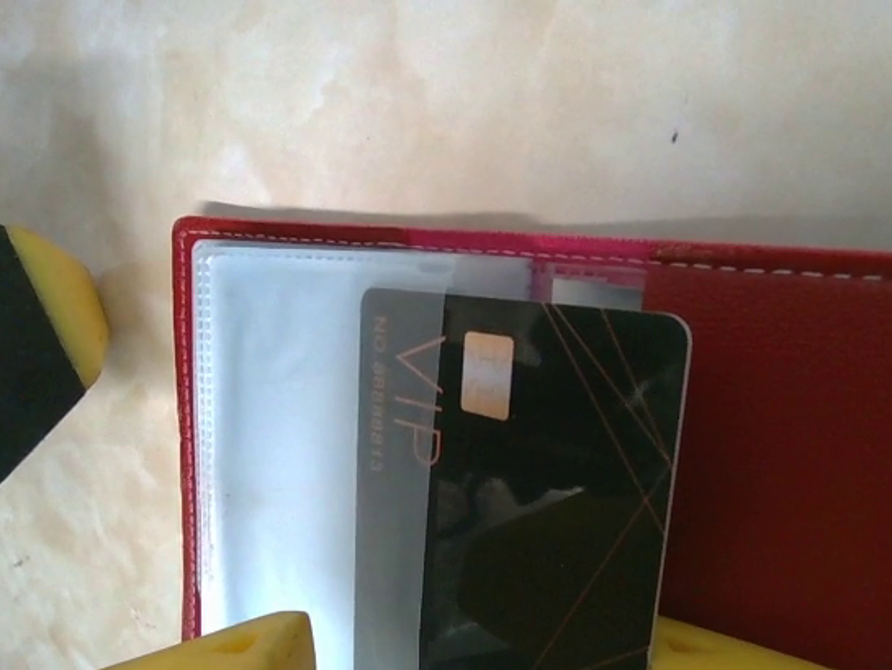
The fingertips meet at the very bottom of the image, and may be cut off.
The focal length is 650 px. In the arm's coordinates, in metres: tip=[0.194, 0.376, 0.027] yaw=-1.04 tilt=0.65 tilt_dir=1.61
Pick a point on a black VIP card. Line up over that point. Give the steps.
Black VIP card: at (539, 557)
Going straight down, the gripper lands at: (462, 642)
Error right in the picture ≈ 0.013 m
Error up in the picture ≈ 0.017 m
Picture right, in the arm's axes = (cos(yaw), sin(yaw)) = (cos(-1.04), sin(-1.04)) = (0.506, -0.862)
Picture up, in the arm's axes = (-sin(yaw), cos(yaw)) = (0.862, 0.506)
Move = error right × picture right + error up × picture up = 0.013 × (0.506, -0.862) + 0.017 × (0.862, 0.506) = (0.021, -0.003) m
New position = tip + move = (0.194, 0.376) + (0.021, -0.003) = (0.215, 0.373) m
Length of the move = √(0.021² + (-0.003)²) = 0.021 m
Lined up before moving (within 0.02 m)? 0.021 ≥ 0.02, so no
